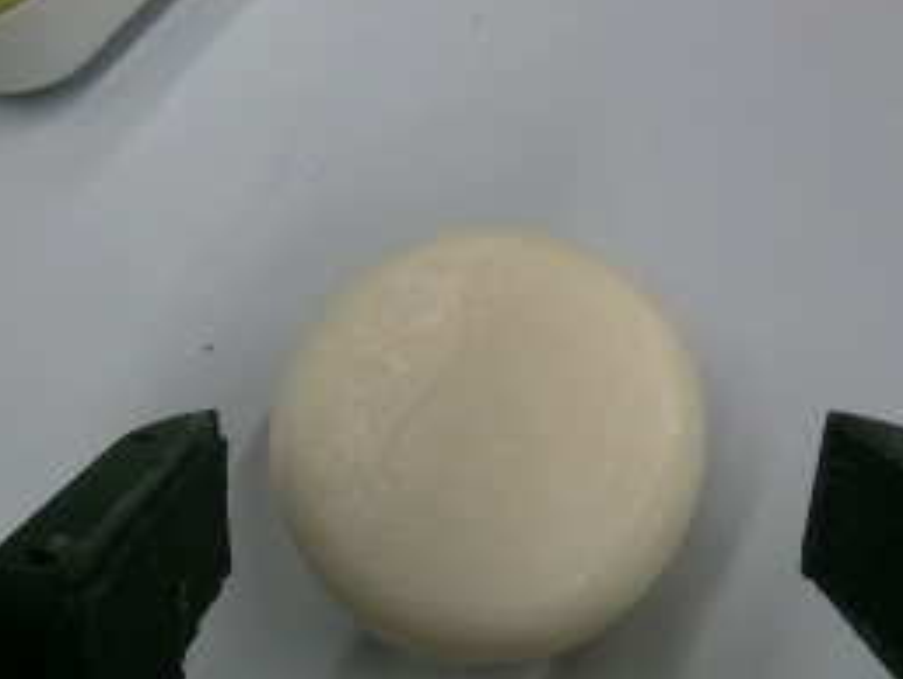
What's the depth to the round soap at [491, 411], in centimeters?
Around 10.8 cm.

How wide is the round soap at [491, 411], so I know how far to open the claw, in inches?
Around 2.5 in.

